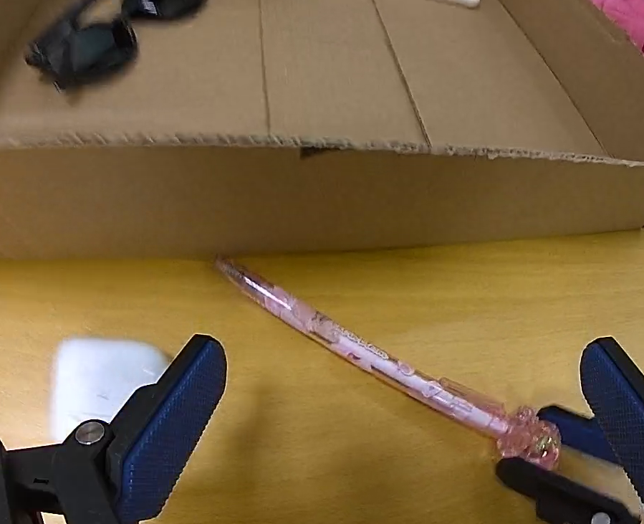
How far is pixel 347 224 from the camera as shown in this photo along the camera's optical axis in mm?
165

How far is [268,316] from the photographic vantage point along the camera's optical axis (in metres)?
0.171

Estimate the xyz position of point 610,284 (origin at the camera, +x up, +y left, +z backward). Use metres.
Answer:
(-0.017, -0.167, -0.218)

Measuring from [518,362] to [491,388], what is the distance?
0.021 meters

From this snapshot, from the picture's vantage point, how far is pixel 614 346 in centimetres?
8.9

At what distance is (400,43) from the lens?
0.922ft

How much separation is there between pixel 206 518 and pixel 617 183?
217 millimetres

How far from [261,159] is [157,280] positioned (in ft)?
0.260

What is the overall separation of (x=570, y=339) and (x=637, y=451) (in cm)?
14.1

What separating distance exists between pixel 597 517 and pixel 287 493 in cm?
10.5

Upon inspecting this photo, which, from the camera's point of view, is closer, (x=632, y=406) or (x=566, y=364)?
(x=632, y=406)

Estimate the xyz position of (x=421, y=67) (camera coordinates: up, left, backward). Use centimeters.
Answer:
(13.2, -6.5, -27.2)

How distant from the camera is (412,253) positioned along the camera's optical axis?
20.0cm

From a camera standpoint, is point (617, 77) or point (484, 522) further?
point (617, 77)

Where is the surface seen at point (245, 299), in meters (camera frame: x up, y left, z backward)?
(-0.015, 0.031, -0.172)

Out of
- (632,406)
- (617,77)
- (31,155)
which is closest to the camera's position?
(632,406)

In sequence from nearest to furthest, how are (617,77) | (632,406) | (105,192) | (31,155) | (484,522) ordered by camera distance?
(632,406) → (31,155) → (105,192) → (484,522) → (617,77)

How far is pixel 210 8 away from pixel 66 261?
19.3 cm

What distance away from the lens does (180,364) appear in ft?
0.330

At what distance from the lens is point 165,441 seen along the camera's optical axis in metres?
0.084

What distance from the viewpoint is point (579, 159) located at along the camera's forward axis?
0.140 m

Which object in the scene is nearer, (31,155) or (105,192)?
(31,155)

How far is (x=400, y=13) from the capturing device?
30.6cm
